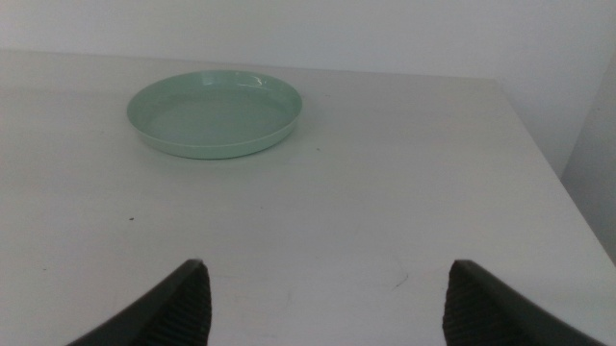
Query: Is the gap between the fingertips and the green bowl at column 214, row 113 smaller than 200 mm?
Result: No.
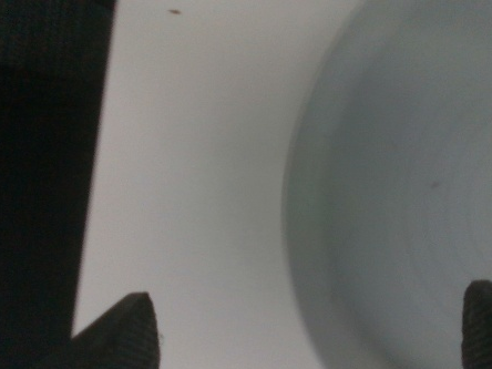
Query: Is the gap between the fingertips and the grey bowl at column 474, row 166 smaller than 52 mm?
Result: No.
